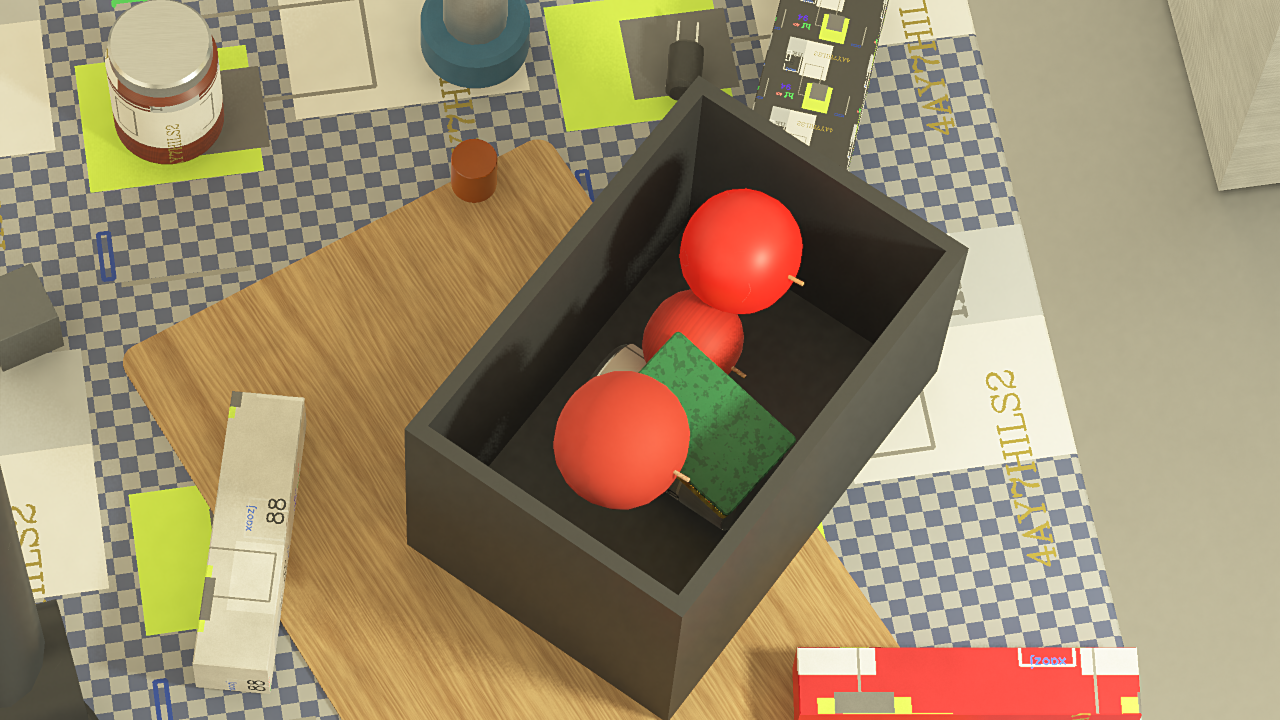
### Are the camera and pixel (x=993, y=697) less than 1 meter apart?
No.

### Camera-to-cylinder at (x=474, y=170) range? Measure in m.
2.52 meters.

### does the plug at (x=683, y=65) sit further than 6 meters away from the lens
No.

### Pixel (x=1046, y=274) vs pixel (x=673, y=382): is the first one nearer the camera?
No.

